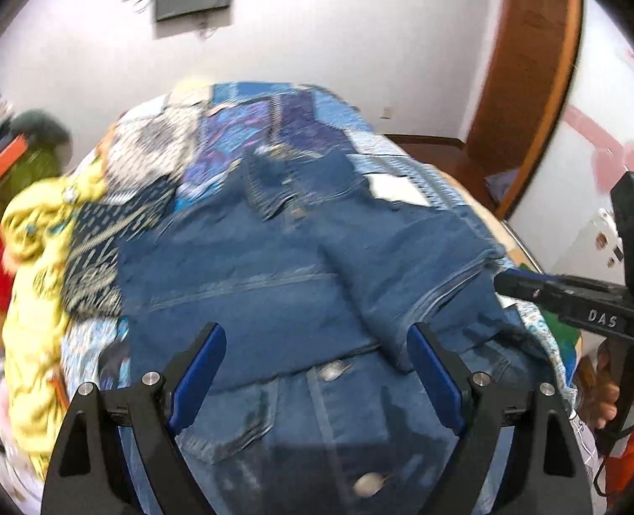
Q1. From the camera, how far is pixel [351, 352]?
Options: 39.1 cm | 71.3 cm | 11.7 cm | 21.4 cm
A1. 21.4 cm

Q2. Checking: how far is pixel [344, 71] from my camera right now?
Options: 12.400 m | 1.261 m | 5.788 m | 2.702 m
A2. 1.261 m

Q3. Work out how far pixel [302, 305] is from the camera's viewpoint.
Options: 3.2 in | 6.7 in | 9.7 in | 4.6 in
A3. 9.7 in

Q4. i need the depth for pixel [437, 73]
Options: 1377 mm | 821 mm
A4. 1377 mm

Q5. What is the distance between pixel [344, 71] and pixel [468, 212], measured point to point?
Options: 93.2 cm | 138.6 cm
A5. 138.6 cm

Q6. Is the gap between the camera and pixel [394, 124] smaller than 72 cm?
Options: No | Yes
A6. No

